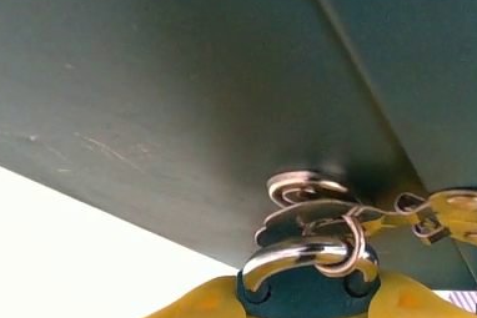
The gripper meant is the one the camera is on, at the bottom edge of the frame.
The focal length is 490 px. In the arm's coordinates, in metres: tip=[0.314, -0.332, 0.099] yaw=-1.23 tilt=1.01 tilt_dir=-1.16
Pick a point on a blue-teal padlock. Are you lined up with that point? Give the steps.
Blue-teal padlock: at (302, 289)
Spot straight below the gripper: (58, 196)
Gap right in the image: about -0.007 m (measured parallel to the ground, though from here the point appears right of the landing spot)
Gap up in the image: about 0.011 m (measured parallel to the ground, though from here the point appears below the landing spot)
Image right, in the arm's axes = (cos(yaw), sin(yaw)) = (cos(-1.23), sin(-1.23)) = (0.334, -0.942)
Image up, in the arm's axes = (-sin(yaw), cos(yaw)) = (0.942, 0.334)
Move = gap right * image right + gap up * image up = -0.007 * (0.334, -0.942) + 0.011 * (0.942, 0.334) = (0.008, 0.010) m
New position = tip + move = (0.314, -0.332) + (0.008, 0.010) = (0.322, -0.322) m
Length of the move = sqrt(0.008^2 + 0.010^2) = 0.013 m
Lined up (within 0.02 m)? 0.013 < 0.02, so yes
